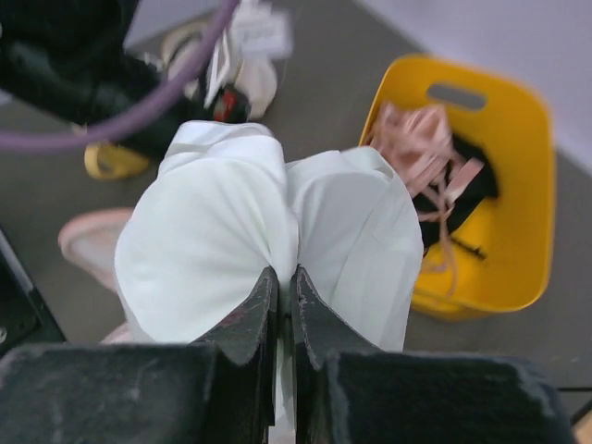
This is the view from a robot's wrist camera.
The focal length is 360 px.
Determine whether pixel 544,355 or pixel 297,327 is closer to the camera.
pixel 297,327
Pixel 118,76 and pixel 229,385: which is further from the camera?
pixel 118,76
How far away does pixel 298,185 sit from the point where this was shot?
0.152 m
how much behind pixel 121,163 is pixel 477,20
0.119 m
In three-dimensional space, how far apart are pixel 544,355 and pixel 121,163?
0.571 m
